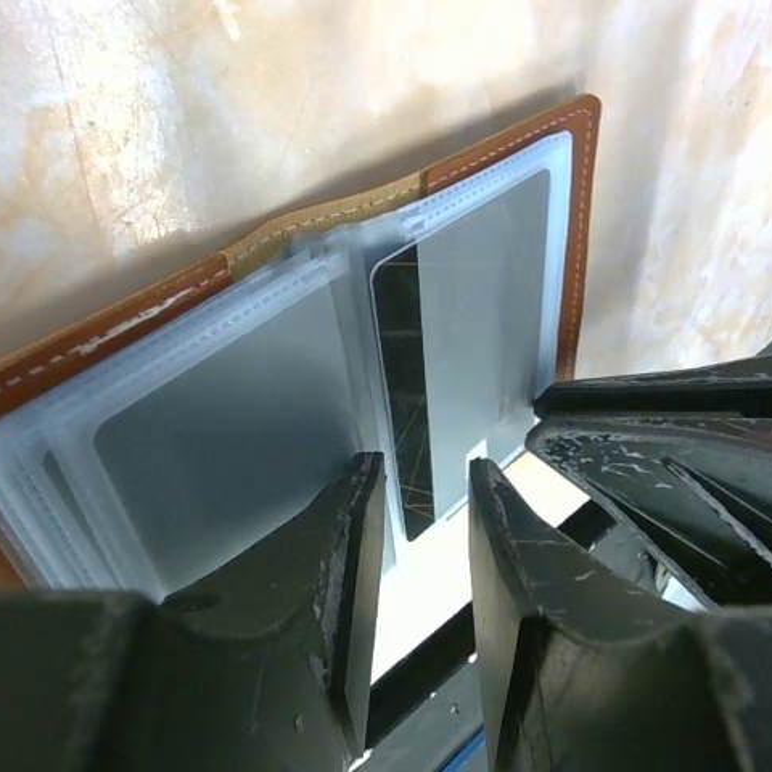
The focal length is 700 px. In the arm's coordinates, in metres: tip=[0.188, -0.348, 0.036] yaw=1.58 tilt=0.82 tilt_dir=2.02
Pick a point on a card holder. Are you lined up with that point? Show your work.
Card holder: pixel (103, 462)
Going straight down, the gripper lands at: (388, 456)
Offset right in the picture: about -0.058 m
Offset up in the picture: about 0.030 m
Picture right, in the arm's axes = (cos(yaw), sin(yaw)) = (cos(1.58), sin(1.58)) = (-0.009, 1.000)
Picture up, in the arm's axes = (-sin(yaw), cos(yaw)) = (-1.000, -0.009)
Move = offset right * picture right + offset up * picture up = -0.058 * (-0.009, 1.000) + 0.030 * (-1.000, -0.009) = (-0.029, -0.058) m
New position = tip + move = (0.188, -0.348) + (-0.029, -0.058) = (0.159, -0.406) m
Length of the move = sqrt((-0.029)^2 + (-0.058)^2) = 0.065 m
Lined up (within 0.02 m)? 0.065 >= 0.02, so no
